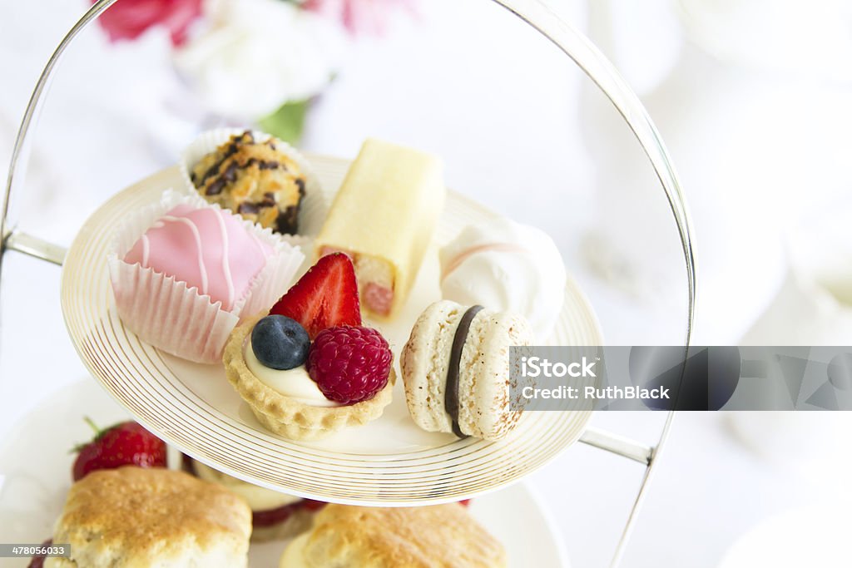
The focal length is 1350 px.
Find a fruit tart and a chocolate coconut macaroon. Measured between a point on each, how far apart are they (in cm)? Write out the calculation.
Fruit tart: at (313, 358), depth ≈ 38.3 cm
Chocolate coconut macaroon: at (253, 180), depth ≈ 45.0 cm
Gap across the image ≈ 6.1 cm
Depth gap = 45.0 - 38.3 = 6.7 cm
Straight-line distance = √(gap across the image² + depth gap²) = √(6.1² + 6.7²) = 9.1 cm
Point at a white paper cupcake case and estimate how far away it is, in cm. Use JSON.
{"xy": [182, 303], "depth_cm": 40.5}
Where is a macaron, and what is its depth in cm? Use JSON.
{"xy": [463, 369], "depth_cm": 38.6}
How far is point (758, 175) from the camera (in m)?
0.570
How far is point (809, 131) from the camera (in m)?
0.557
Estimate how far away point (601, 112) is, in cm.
61.2
